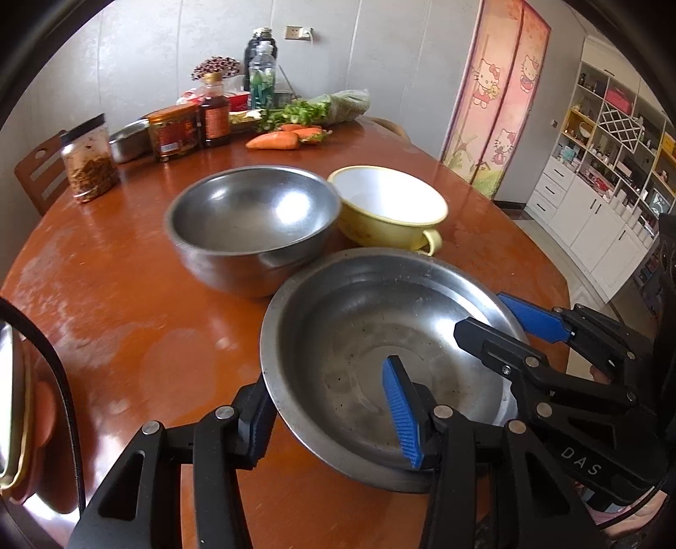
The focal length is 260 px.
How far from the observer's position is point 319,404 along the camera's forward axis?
4.77 inches

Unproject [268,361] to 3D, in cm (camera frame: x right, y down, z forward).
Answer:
(-2.7, 2.7, 10.2)

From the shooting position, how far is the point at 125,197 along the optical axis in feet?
0.876

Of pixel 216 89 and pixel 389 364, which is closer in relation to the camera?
pixel 389 364

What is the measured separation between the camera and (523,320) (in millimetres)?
136

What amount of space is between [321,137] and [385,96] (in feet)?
3.553

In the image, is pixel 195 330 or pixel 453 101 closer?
pixel 195 330

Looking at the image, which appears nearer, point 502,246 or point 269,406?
point 269,406

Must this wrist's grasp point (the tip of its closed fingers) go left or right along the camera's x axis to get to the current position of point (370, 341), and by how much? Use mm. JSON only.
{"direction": "right", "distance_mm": 23}

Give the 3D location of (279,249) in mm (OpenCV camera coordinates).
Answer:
(-28, -23, 126)

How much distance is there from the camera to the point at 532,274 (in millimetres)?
257

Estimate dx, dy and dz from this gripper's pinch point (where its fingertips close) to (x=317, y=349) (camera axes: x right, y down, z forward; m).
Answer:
(-0.010, -0.004, 0.013)

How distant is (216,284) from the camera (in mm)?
141

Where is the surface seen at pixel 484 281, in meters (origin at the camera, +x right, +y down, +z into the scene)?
(0.150, -0.014, 0.230)

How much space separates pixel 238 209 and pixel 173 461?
17.5 cm

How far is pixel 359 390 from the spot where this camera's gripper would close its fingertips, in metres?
0.027

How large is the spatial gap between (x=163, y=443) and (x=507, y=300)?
0.195 metres

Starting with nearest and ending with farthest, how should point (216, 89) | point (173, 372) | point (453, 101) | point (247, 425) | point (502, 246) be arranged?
point (247, 425), point (173, 372), point (502, 246), point (216, 89), point (453, 101)

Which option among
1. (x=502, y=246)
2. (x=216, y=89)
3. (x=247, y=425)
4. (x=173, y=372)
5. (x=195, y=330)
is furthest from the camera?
(x=216, y=89)

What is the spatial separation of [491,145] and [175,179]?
2157 mm

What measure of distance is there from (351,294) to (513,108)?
2.264m

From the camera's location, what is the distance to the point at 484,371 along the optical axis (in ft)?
0.459

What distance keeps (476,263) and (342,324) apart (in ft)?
0.592

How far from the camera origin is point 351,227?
208mm

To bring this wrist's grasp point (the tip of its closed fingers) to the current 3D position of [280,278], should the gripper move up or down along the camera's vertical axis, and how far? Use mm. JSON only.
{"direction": "up", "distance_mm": 44}

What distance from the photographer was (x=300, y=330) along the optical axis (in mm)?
135

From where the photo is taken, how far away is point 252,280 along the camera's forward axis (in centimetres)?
14.0
